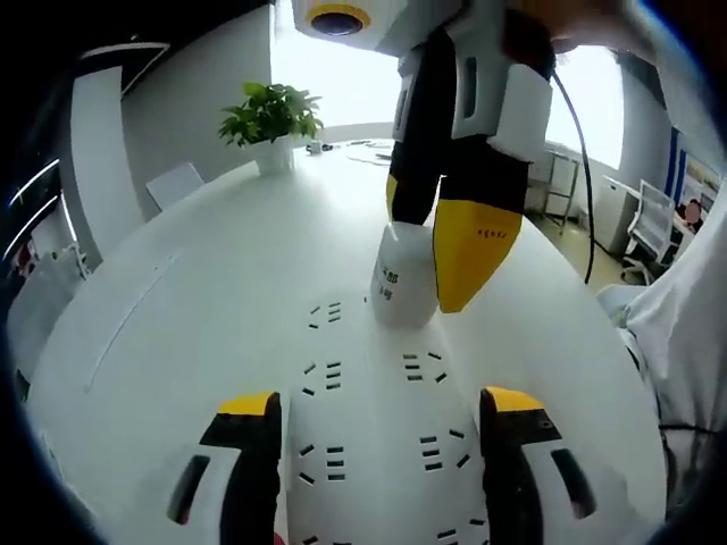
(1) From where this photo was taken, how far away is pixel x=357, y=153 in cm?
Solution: 86.2 centimetres
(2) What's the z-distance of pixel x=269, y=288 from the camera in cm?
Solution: 22.0 centimetres
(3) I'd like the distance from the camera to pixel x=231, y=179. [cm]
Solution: 80.4 centimetres
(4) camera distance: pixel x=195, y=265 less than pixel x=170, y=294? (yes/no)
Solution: No
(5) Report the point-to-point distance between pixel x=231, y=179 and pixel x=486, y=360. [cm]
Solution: 105.5 centimetres
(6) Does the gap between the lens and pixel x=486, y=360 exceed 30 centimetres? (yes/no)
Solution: No
